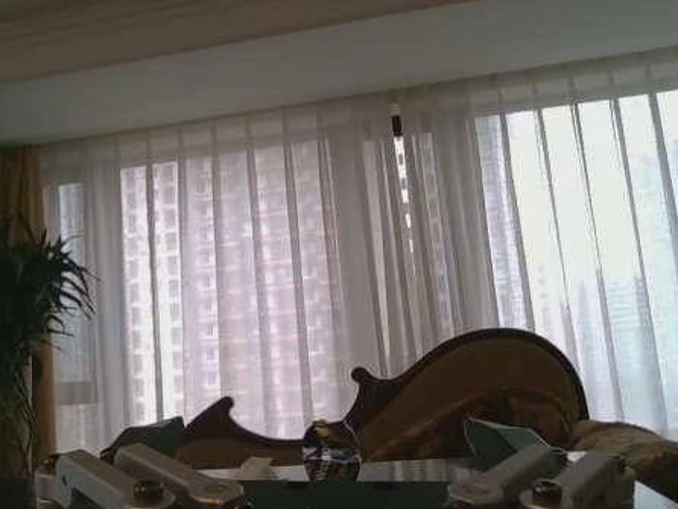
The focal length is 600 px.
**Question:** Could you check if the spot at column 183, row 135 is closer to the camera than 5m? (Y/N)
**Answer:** Y

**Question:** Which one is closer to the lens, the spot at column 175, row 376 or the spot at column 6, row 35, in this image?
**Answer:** the spot at column 6, row 35

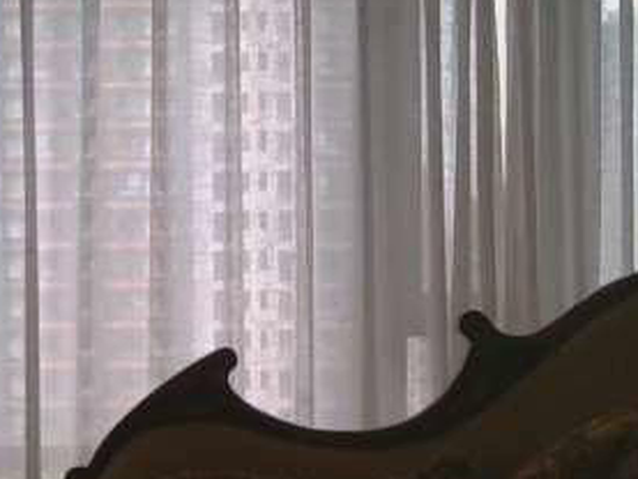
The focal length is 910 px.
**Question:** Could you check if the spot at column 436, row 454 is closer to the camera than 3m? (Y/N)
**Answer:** Y

